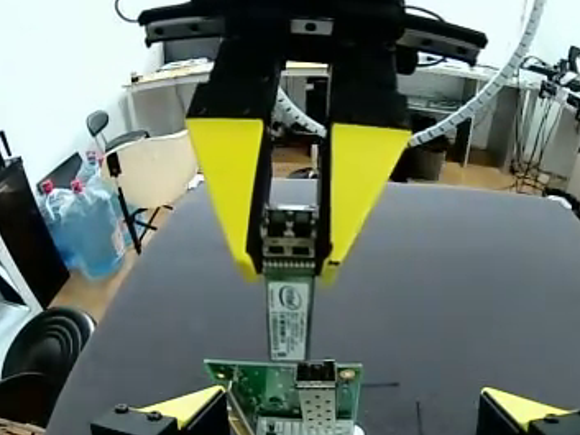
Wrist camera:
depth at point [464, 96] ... 2.32 meters
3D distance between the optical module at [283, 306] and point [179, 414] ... 0.04 meters
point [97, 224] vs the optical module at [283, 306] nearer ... the optical module at [283, 306]
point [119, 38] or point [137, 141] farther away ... point [119, 38]
